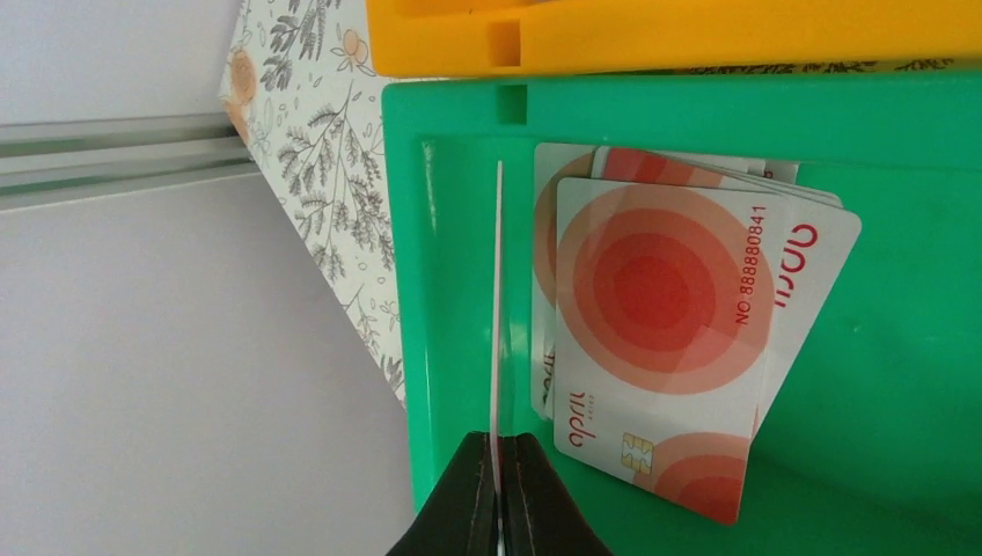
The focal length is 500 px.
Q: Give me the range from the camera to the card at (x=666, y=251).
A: 4.6 in
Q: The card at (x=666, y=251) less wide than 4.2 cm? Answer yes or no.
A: No
